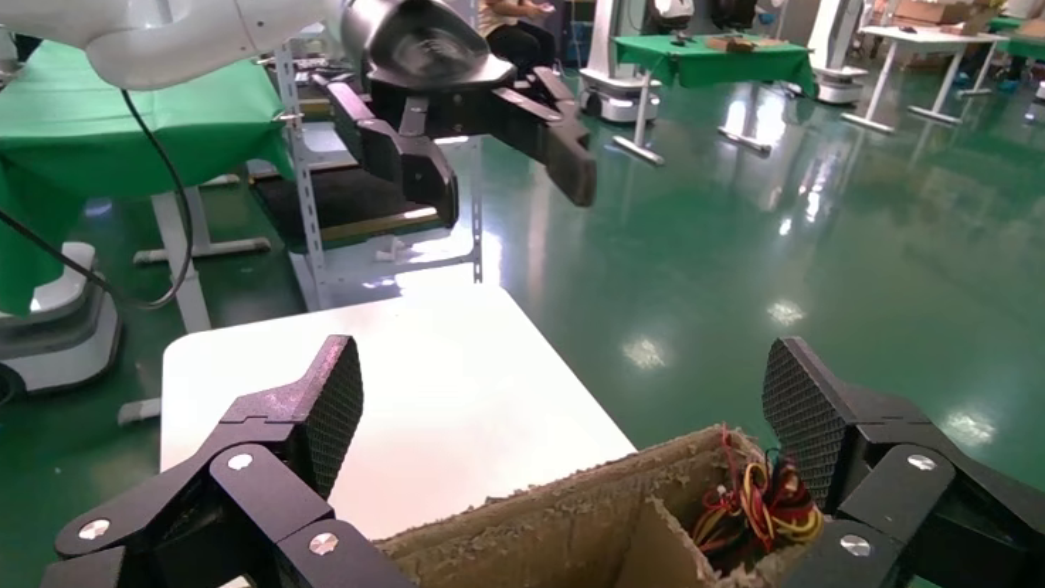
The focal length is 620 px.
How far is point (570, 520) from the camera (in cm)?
42.7
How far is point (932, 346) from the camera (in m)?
2.290
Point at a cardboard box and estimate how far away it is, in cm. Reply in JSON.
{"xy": [936, 14], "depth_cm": 533.2}
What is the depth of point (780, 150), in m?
4.111
